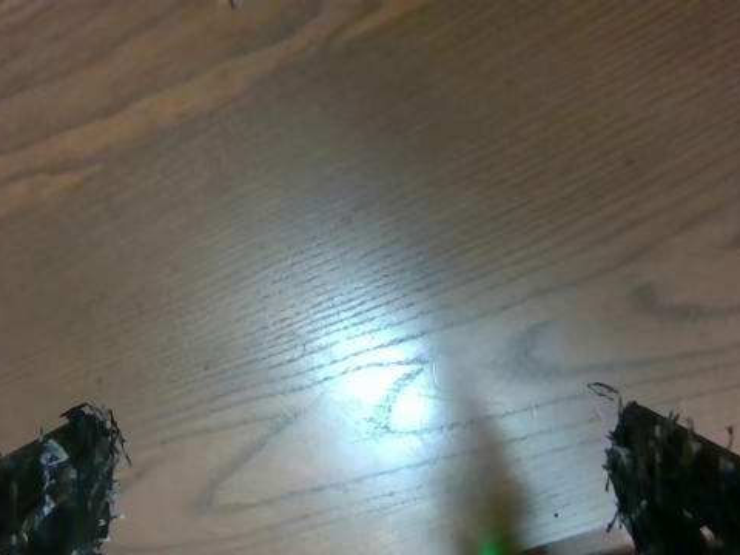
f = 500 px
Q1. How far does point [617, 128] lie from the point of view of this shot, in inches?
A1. About 10 in.

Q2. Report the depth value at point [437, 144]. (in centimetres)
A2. About 26 cm.

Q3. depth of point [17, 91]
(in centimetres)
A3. About 25 cm.

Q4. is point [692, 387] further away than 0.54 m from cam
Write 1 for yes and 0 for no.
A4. 0

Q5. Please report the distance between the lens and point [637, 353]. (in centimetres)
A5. About 30 cm.

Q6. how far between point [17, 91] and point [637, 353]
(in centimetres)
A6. About 37 cm.

